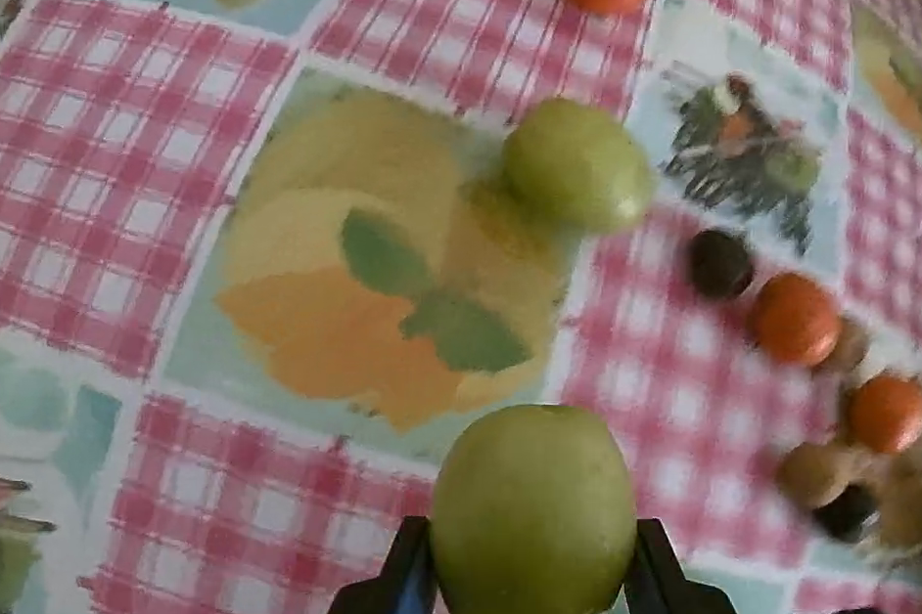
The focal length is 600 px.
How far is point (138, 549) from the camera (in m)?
0.139
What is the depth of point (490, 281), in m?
0.186
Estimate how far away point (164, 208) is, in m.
0.154
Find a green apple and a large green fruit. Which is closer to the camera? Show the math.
Green apple: at (571, 160), depth ~ 16.5 cm
Large green fruit: at (532, 500), depth ~ 9.3 cm
Depths: 9.3 < 16.5
Answer: large green fruit
